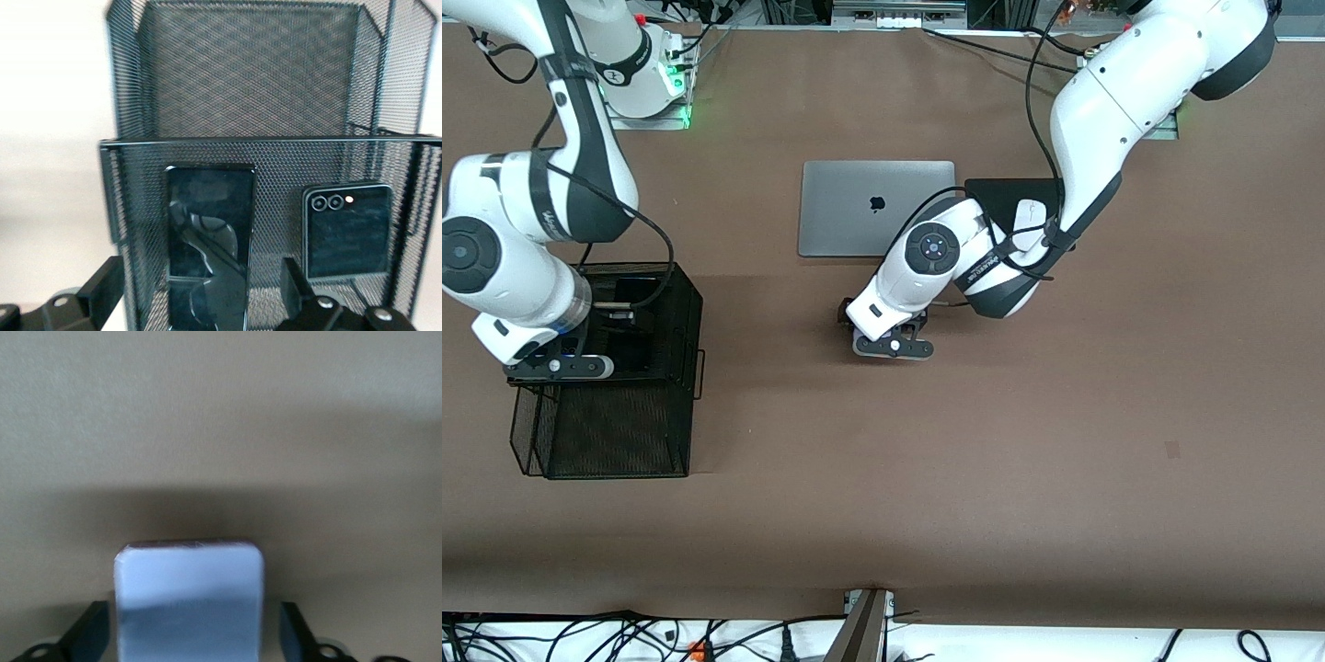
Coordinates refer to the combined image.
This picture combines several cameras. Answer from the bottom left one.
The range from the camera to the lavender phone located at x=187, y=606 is 0.14 m.
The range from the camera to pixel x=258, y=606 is 0.15 m.
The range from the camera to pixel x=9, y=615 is 0.15 m.
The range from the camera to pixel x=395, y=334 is 0.18 m.
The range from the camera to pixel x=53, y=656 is 0.10 m.
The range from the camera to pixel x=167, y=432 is 0.16 m.
